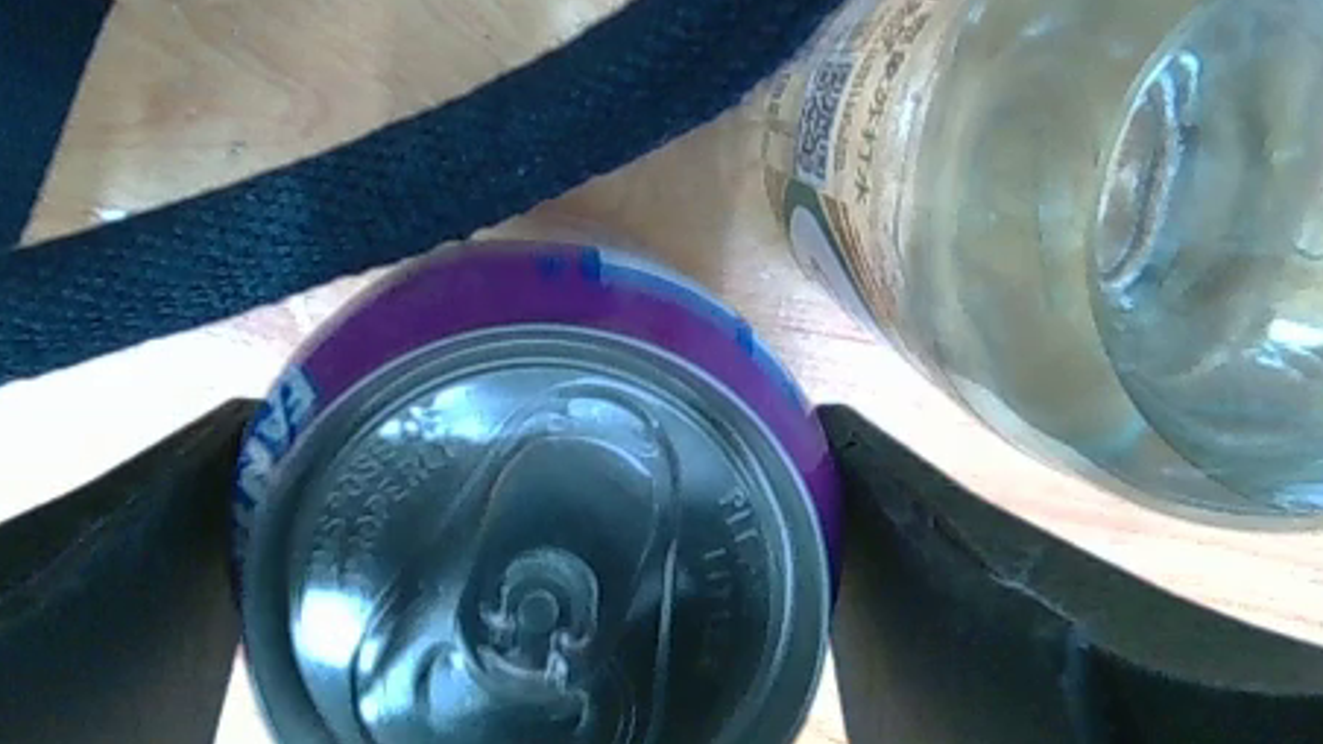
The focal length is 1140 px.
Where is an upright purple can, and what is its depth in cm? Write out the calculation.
Position in the image: (534, 675)
Edge pixels: (232, 550), (835, 582)
Span in pixels = √((835 − 232)² + (582 − 550)²) = 604 px
Physical span ≈ 6.2 cm
Depth = focal length × physical span ÷ span in pixels = 1140 × 6.2 ÷ 604 = 11.7 cm
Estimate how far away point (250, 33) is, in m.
0.206
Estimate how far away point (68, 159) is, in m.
0.209
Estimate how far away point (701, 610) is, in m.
0.114
